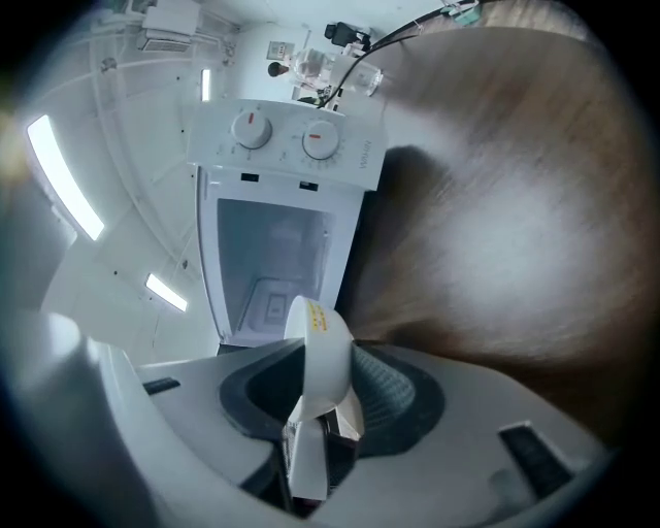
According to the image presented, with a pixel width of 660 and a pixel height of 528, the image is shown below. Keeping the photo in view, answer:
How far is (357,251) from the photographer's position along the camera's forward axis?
25.4cm

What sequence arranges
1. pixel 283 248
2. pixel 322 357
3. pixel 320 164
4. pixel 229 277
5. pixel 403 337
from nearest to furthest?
pixel 322 357 → pixel 403 337 → pixel 320 164 → pixel 229 277 → pixel 283 248

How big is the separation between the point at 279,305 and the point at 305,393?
1.294 ft

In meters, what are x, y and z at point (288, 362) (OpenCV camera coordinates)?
(-0.024, 0.055, 0.075)

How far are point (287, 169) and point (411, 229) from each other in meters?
0.152

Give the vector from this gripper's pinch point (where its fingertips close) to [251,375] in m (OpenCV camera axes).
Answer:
(-0.027, -0.005, -0.054)

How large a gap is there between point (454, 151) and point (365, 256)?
16.5cm

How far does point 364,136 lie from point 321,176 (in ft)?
0.232

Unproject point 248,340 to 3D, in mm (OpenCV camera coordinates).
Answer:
(-180, 169, 289)

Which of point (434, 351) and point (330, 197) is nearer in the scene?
point (434, 351)

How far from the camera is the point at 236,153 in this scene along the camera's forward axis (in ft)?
0.454

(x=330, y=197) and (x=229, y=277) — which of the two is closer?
(x=330, y=197)

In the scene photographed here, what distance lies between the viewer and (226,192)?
0.577 ft

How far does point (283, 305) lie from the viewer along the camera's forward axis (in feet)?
1.480

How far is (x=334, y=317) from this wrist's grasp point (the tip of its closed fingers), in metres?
0.017

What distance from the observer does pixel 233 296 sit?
0.937ft

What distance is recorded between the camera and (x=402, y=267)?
148 mm

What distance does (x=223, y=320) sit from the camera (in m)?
0.259

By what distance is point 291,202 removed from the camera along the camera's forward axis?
0.202 m

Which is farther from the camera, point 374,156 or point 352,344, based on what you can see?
point 374,156

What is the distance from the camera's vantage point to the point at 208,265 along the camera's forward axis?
0.692 feet

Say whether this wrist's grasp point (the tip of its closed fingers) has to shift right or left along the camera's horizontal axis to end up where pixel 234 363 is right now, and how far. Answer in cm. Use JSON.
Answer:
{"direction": "left", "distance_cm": 3.9}

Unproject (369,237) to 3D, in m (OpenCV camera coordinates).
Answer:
(0.054, -0.035, 0.218)

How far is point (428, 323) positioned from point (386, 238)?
10.6cm

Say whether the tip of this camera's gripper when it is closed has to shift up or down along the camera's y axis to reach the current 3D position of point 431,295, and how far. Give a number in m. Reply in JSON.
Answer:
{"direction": "up", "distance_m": 0.026}

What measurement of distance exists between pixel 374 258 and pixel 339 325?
0.382 feet

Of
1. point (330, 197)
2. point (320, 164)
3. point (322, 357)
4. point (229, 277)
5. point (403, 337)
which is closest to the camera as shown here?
point (322, 357)
